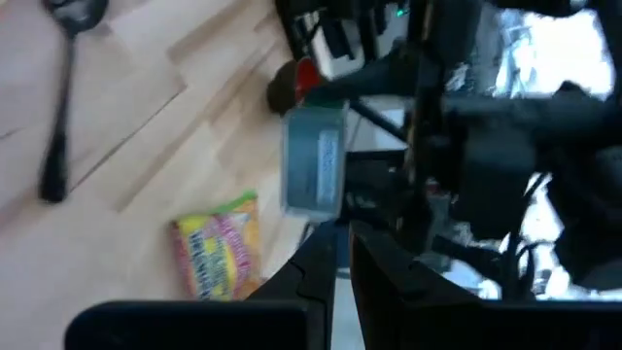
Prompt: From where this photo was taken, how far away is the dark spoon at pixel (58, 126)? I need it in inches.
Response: It's 9.4 inches away.

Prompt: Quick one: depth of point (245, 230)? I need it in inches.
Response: It's about 14.9 inches away.

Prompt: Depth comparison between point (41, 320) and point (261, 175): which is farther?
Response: Point (261, 175) is further.

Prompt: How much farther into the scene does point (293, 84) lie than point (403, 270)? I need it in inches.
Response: Approximately 15.9 inches.

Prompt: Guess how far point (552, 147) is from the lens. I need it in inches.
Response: I'd say 7.7 inches.

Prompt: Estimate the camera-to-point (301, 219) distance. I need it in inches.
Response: 25.0 inches.

